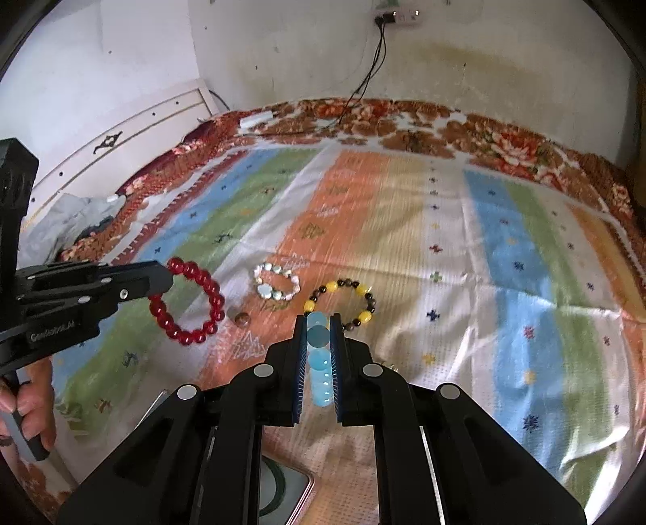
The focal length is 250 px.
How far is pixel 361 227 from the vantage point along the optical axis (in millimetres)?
387

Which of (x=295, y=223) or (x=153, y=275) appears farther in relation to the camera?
(x=295, y=223)

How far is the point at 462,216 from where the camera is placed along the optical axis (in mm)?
387

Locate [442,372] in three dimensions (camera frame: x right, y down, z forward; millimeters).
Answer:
(122, 109, 214)

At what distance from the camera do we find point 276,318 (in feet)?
0.936

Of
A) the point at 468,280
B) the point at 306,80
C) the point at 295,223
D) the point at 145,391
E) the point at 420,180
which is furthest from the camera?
the point at 306,80

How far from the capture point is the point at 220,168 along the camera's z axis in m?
0.634

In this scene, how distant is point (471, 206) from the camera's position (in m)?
0.407

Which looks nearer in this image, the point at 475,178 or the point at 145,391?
the point at 145,391

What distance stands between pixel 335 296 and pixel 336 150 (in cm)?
47.8

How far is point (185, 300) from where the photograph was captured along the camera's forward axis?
12.13 inches

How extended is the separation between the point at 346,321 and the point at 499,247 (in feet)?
0.913

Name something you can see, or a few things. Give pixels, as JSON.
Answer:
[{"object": "red round-bead bracelet", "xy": [190, 301]}]

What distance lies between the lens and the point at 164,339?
260 millimetres

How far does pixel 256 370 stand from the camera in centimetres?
7.7

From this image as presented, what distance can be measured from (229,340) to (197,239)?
227mm

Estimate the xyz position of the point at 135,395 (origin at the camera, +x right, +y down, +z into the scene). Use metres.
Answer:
(-0.221, 0.155, 0.200)

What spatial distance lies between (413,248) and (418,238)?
2.6 cm
